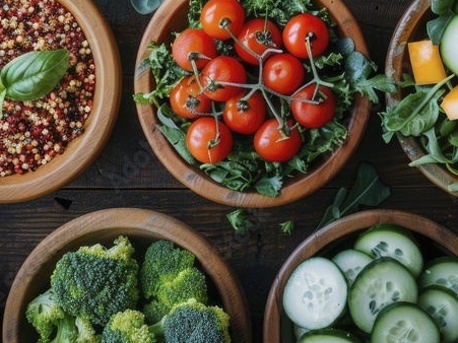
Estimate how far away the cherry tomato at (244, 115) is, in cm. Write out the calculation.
Endpoints: (244, 92), (244, 135)
Actual size ≈ 2.7 cm
Apparent size = 135 − 92 = 43 px
Focal length ≈ 1510 px
Distance = focal length × actual size ÷ apparent size = 1510 × 2.7 ÷ 43 = 94.8 cm
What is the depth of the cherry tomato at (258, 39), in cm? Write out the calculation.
Endpoints: (236, 53), (278, 27)
Actual size ≈ 3.2 cm
Apparent size = √((278 − 236)² + (53 − 27)²) = 49 px
Distance = focal length × actual size ÷ apparent size = 1510 × 3.2 ÷ 49 = 98.6 cm
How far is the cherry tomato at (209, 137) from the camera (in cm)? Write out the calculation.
Endpoints: (185, 140), (233, 140)
Actual size ≈ 3.0 cm
Apparent size = 233 − 185 = 48 px
Distance = focal length × actual size ÷ apparent size = 1510 × 3.0 ÷ 48 = 94.4 cm
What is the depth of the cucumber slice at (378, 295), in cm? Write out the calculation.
Endpoints: (349, 313), (411, 272)
Actual size ≈ 4.7 cm
Apparent size = √((411 − 349)² + (313 − 272)²) = 74 px
Distance = focal length × actual size ÷ apparent size = 1510 × 4.7 ÷ 74 = 95.9 cm
